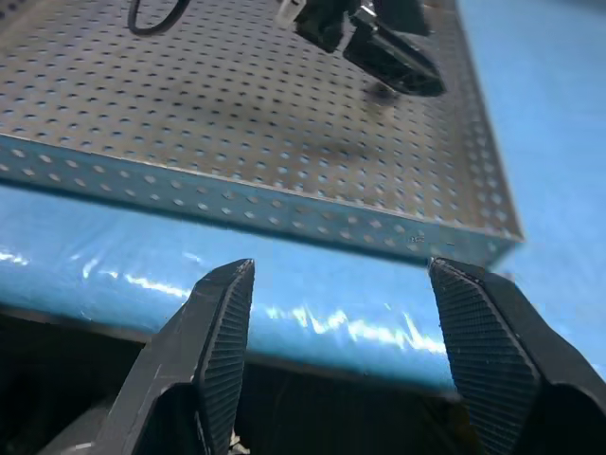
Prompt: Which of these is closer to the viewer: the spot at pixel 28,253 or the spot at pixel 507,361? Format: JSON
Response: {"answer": "spot at pixel 507,361"}

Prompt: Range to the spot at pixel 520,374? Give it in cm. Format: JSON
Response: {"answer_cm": 6.5}

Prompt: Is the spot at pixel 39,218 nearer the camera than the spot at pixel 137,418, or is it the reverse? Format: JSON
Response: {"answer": "spot at pixel 137,418"}

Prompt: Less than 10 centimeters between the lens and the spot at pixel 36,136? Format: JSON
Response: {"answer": false}

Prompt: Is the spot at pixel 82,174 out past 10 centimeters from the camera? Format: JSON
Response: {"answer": true}

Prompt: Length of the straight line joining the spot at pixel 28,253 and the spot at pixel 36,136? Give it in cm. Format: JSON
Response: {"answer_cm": 8.3}

